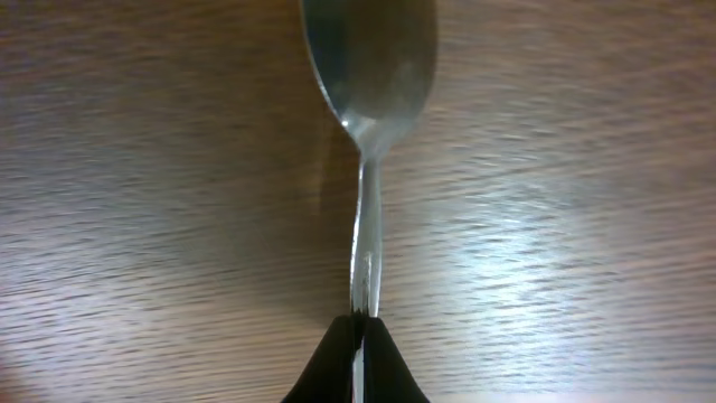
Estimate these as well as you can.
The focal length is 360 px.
Operator: Is the spot at pixel x=278, y=279 nearer the camera than the spot at pixel x=378, y=85 is?
Robot: No
Operator: Estimate the true distance between the spot at pixel x=24, y=263 and the spot at pixel x=311, y=307. Reply in plain English.
Robot: It's about 2.8 inches.
Operator: please estimate depth for the spot at pixel x=397, y=215
Reply in plain English.
Robot: Roughly 3.3 inches.
Operator: Guess how far the spot at pixel x=311, y=307 is from the lens. Reply in plain English.
Robot: It's roughly 3.8 inches from the lens.
Operator: How far back from the lens is the spot at pixel x=341, y=174? Reply in plain English.
Robot: I'd say 3.1 inches.
Operator: How far does the camera sit from the spot at pixel x=694, y=100? Reply in plain English.
Robot: About 2.9 inches from the camera.
Operator: Check whether the distance from the camera to the spot at pixel x=24, y=263 is below 2 inches.
Robot: No
